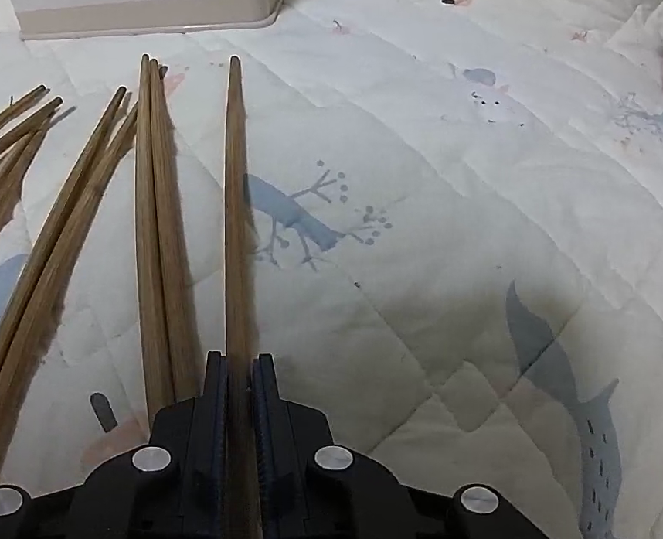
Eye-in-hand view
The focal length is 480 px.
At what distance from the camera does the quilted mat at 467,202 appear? 7.0 inches.
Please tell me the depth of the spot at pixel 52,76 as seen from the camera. 8.9 inches.
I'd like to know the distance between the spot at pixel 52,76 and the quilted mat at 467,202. 9.3 inches.
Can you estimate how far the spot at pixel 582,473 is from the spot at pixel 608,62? 11.1 inches.
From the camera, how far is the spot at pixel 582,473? 4.6 inches.
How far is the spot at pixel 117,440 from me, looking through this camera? 4.6 inches.
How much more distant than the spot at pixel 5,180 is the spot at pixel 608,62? 3.9 inches.
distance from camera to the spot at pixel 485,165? 7.6 inches.
